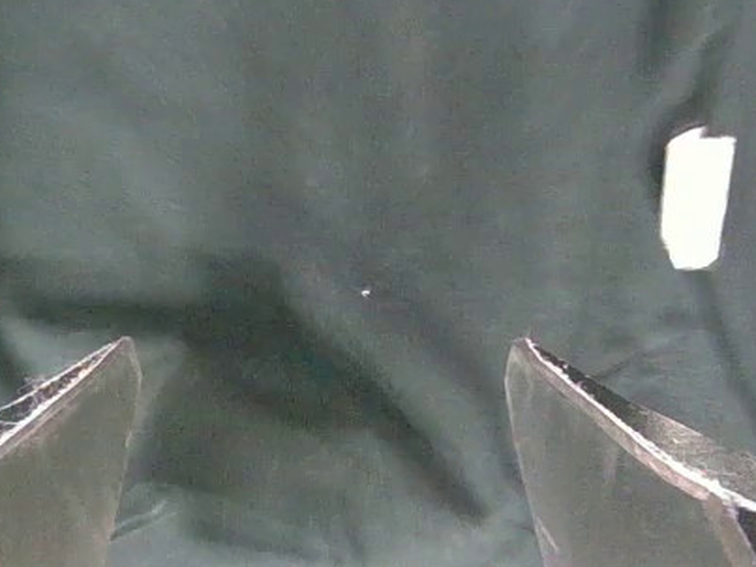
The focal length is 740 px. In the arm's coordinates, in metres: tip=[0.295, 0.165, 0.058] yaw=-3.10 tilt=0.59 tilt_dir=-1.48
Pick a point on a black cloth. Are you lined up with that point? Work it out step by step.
Black cloth: pixel (297, 98)
Where the gripper would land: (325, 298)
Gap right in the picture ~ -0.006 m
Gap up in the picture ~ 0.051 m
Picture right, in the arm's axes = (cos(yaw), sin(yaw)) = (cos(-3.10), sin(-3.10)) = (-0.999, -0.042)
Picture up, in the arm's axes = (-sin(yaw), cos(yaw)) = (0.042, -0.999)
Move = gap right * picture right + gap up * picture up = -0.006 * (-0.999, -0.042) + 0.051 * (0.042, -0.999) = (0.008, -0.051) m
Goal = tip + move = (0.295, 0.165) + (0.008, -0.051) = (0.303, 0.114) m
Length of the move = sqrt(0.008**2 + (-0.051)**2) = 0.052 m
Lined up (within 0.02 m)? 0.052 >= 0.02, so no
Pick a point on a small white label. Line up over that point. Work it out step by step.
Small white label: pixel (696, 183)
Where the gripper would land: (325, 298)
Gap right in the picture ~ 0.090 m
Gap up in the picture ~ 0.030 m
Picture right, in the arm's axes = (cos(yaw), sin(yaw)) = (cos(-3.10), sin(-3.10)) = (-0.999, -0.042)
Picture up, in the arm's axes = (-sin(yaw), cos(yaw)) = (0.042, -0.999)
Move = gap right * picture right + gap up * picture up = 0.090 * (-0.999, -0.042) + 0.030 * (0.042, -0.999) = (-0.089, -0.034) m
Goal = tip + move = (0.295, 0.165) + (-0.089, -0.034) = (0.206, 0.131) m
Length of the move = sqrt((-0.089)**2 + (-0.034)**2) = 0.095 m
Lined up before the move (within 0.02 m)? 0.095 >= 0.02, so no
